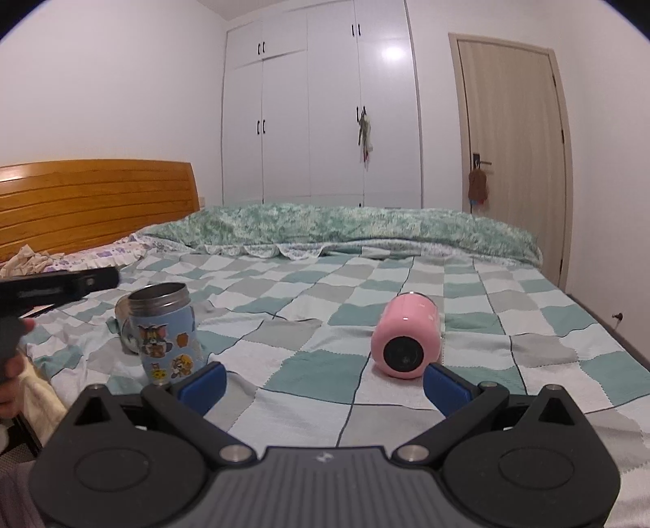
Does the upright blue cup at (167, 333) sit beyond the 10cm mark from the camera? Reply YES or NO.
YES
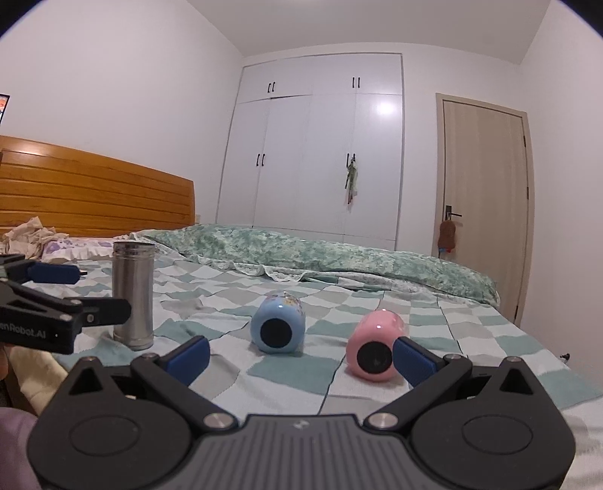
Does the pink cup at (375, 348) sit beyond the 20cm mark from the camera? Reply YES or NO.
YES
